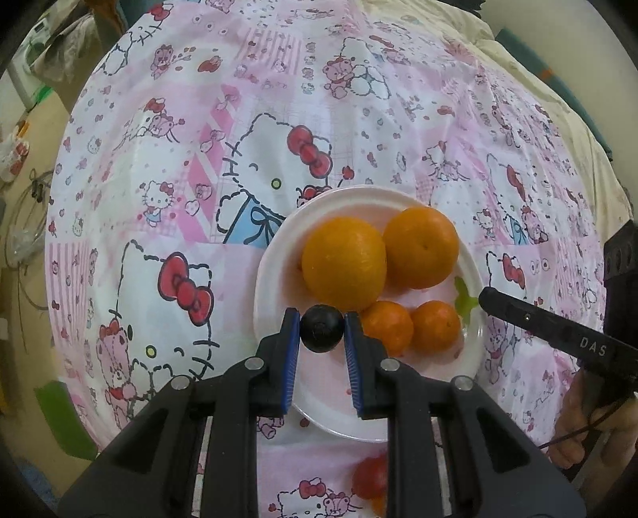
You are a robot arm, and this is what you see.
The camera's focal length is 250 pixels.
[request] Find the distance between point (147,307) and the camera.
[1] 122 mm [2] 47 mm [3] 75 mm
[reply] [1] 122 mm
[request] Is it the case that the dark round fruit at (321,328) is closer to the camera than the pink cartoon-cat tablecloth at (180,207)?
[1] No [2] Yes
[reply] [2] Yes
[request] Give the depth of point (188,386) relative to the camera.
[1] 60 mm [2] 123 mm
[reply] [1] 60 mm
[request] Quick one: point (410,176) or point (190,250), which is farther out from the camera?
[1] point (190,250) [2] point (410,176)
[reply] [2] point (410,176)
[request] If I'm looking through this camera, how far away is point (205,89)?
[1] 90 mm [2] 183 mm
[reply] [2] 183 mm
